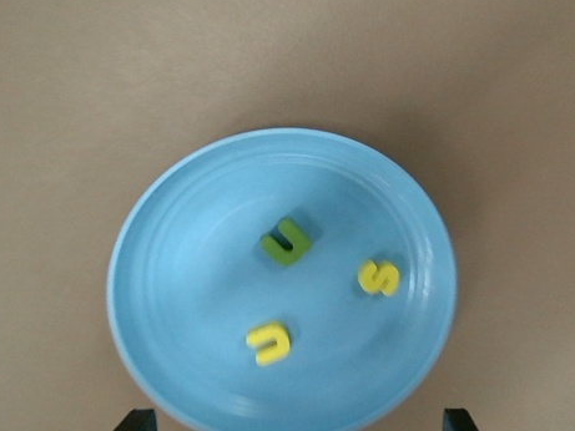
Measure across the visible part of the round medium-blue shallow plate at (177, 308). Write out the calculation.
Actual span ≈ 19.6 cm
Opposite edges: (107, 288), (457, 288)
Span in pixels = 457 − 107 = 350 px
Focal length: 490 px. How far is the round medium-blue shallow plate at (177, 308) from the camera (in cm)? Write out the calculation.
Depth = focal length × actual span / span in pixels = 490 × 19.6 / 350 = 27.4 cm
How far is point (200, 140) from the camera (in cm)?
26.8
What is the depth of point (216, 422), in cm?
29.8
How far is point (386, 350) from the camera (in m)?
0.31
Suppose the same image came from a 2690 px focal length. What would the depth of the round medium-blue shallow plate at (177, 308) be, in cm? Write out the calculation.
Depth = focal length × actual span / span in pixels = 2690 × 19.6 / 350 = 150.6 cm
